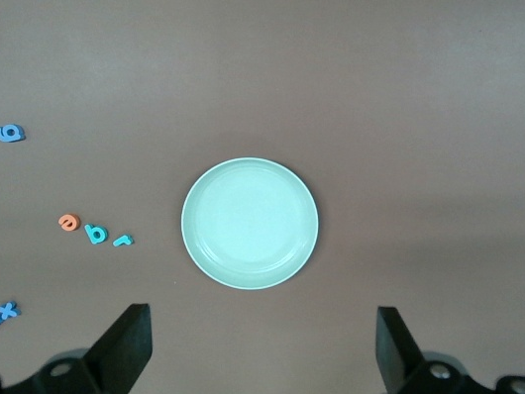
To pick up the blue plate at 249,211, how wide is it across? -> 19.7 cm
